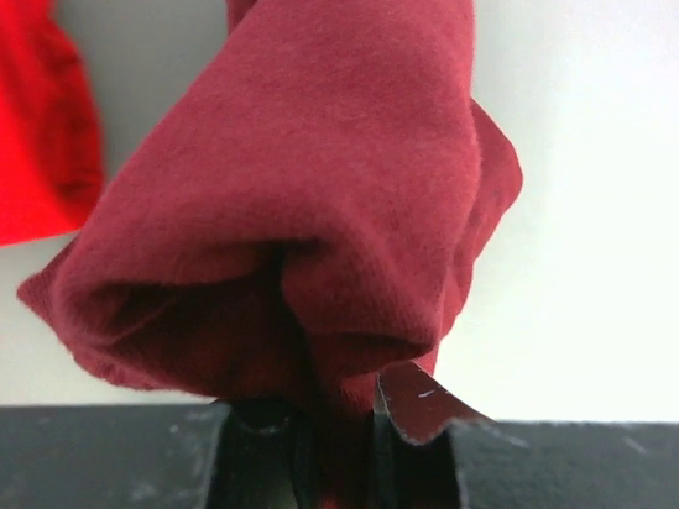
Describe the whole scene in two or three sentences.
A gripper with dark jaws at the bottom of the view is pinching a piece of maroon cloth, which bunches up in front of the camera. Part of a bright red item, apparently cloth too, is visible at the left edge. Both are seen against a plain, pale surface.
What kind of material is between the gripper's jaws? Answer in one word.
Fabric
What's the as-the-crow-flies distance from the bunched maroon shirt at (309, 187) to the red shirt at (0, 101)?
0.172 m
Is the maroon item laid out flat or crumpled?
Crumpled and bunched up
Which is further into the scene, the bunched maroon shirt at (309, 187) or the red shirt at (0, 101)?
the red shirt
